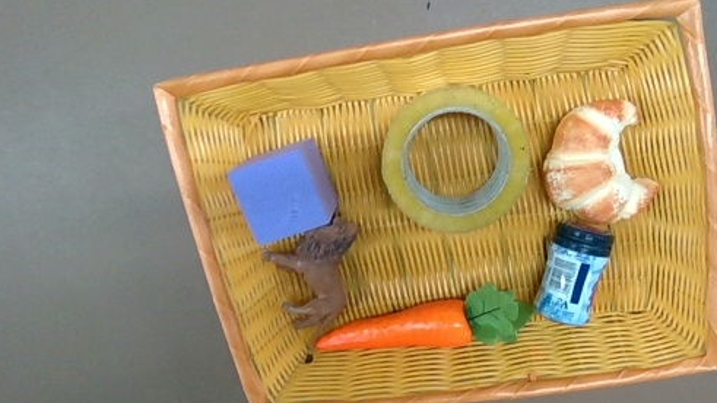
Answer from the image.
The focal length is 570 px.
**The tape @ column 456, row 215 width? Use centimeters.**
11.0 centimeters

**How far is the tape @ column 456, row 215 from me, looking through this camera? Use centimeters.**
43.7 centimeters

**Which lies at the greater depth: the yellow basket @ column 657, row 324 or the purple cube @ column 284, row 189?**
The yellow basket

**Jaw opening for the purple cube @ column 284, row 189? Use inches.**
2.9 inches

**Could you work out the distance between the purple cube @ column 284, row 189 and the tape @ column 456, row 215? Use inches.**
5.1 inches

